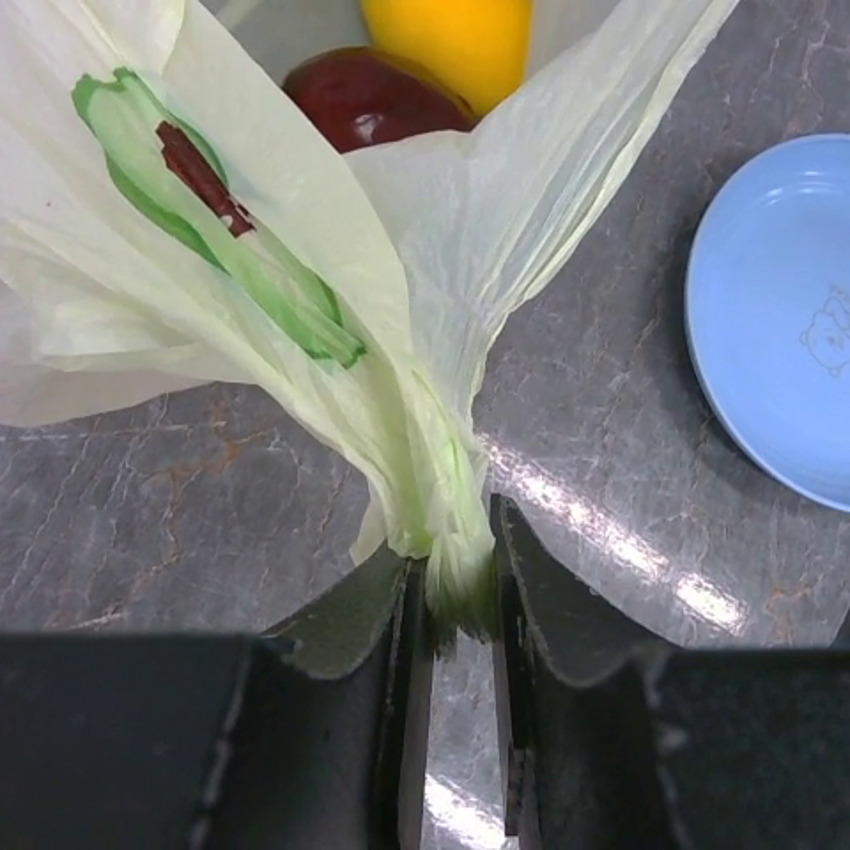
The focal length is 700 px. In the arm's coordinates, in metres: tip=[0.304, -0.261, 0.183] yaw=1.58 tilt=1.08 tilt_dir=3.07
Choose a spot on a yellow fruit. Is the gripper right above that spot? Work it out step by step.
Yellow fruit: at (470, 43)
Where the gripper would land: (462, 514)
Error right in the picture ~ 0.019 m
Error up in the picture ~ 0.208 m
Picture right, in the arm's axes = (cos(yaw), sin(yaw)) = (cos(1.58), sin(1.58)) = (-0.009, 1.000)
Picture up, in the arm's axes = (-sin(yaw), cos(yaw)) = (-1.000, -0.009)
Move = error right * picture right + error up * picture up = 0.019 * (-0.009, 1.000) + 0.208 * (-1.000, -0.009) = (-0.208, 0.017) m
Goal = tip + move = (0.304, -0.261) + (-0.208, 0.017) = (0.096, -0.244) m
Distance to move = sqrt((-0.208)**2 + 0.017**2) = 0.209 m
Lined up (within 0.02 m)? 0.209 >= 0.02, so no
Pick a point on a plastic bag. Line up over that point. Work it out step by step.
Plastic bag: at (179, 238)
Where the gripper would land: (462, 514)
Error right in the picture ~ -0.062 m
Error up in the picture ~ 0.060 m
Picture right, in the arm's axes = (cos(yaw), sin(yaw)) = (cos(1.58), sin(1.58)) = (-0.009, 1.000)
Picture up, in the arm's axes = (-sin(yaw), cos(yaw)) = (-1.000, -0.009)
Move = error right * picture right + error up * picture up = -0.062 * (-0.009, 1.000) + 0.060 * (-1.000, -0.009) = (-0.059, -0.063) m
Goal = tip + move = (0.304, -0.261) + (-0.059, -0.063) = (0.245, -0.324) m
Distance to move = sqrt((-0.059)**2 + (-0.063)**2) = 0.086 m
Already lined up (within 0.02 m)? 0.086 >= 0.02, so no
